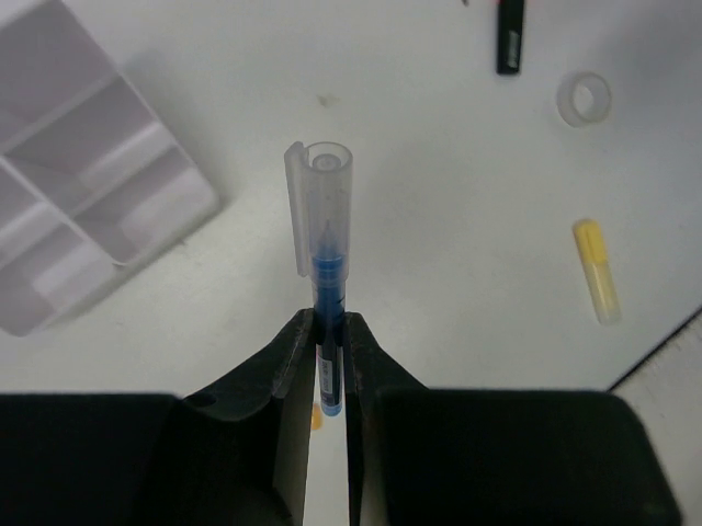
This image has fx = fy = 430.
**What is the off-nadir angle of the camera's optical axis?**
approx. 10 deg

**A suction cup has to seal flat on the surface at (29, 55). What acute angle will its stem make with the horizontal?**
approx. 38 deg

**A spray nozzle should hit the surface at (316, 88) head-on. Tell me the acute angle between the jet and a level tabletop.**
approx. 90 deg

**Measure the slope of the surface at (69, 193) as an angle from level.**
approx. 89 deg

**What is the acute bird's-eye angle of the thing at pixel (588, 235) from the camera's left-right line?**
approx. 68 deg

